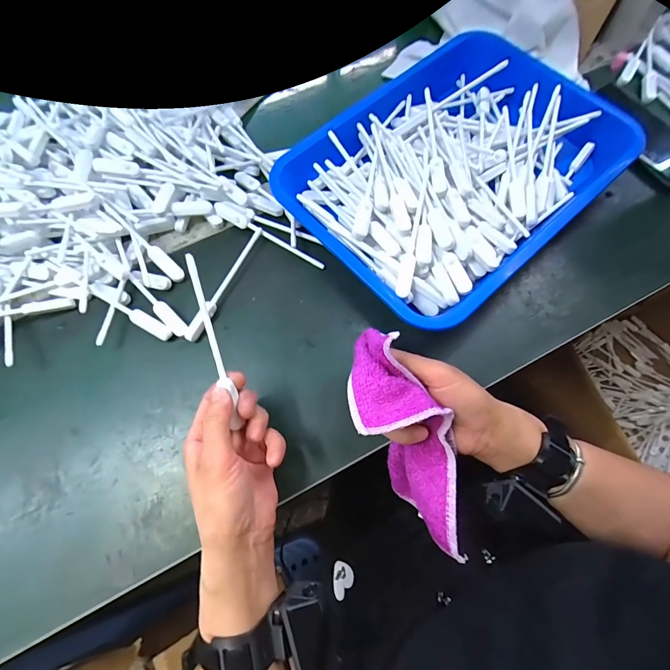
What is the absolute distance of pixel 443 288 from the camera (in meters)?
0.360

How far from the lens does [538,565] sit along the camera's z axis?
0.278m

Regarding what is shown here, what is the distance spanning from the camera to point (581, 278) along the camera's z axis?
396 mm

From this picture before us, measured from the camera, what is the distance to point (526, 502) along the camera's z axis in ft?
0.980

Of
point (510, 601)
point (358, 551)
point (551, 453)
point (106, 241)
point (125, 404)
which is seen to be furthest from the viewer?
point (358, 551)

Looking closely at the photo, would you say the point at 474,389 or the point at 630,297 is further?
the point at 630,297

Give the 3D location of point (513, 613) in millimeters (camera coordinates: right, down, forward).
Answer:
(120, 187, 235)

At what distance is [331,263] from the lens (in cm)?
41.1

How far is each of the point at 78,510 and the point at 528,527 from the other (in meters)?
0.398

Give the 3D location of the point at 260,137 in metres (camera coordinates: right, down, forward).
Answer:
(-0.094, -0.250, 0.471)

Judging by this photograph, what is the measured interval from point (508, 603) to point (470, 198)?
0.365m

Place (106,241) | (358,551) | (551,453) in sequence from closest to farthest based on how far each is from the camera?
(551,453)
(106,241)
(358,551)

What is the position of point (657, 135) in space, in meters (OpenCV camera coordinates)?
(0.425, -0.262, 0.474)

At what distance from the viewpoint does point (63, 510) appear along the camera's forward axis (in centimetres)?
33.1

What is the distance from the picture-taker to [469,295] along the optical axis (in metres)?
0.348

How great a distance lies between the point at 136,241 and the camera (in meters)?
0.401

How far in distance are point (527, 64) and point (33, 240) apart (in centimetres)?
59.8

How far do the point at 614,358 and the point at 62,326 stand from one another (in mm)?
1156

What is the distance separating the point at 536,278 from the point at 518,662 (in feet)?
1.102

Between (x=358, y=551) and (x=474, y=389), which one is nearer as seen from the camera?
(x=474, y=389)

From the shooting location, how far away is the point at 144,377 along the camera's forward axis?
37.3cm

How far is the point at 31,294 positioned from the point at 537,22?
0.696 meters

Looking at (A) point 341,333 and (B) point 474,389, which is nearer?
(B) point 474,389
